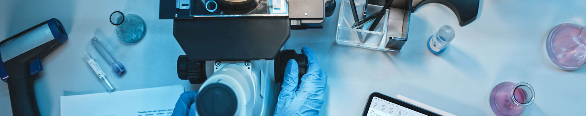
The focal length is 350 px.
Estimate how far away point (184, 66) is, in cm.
51.7
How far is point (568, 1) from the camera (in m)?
0.62
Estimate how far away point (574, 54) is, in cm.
59.3
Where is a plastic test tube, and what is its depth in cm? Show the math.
Location: (98, 71)
Endpoints: (84, 52), (112, 91)
Apparent span = sqrt((112 - 84)^2 + (91 - 52)^2) = 48 px
True span ≈ 8.5 cm
Depth = focal length * true span / apparent span = 350 * 8.5 / 48 = 62.0 cm
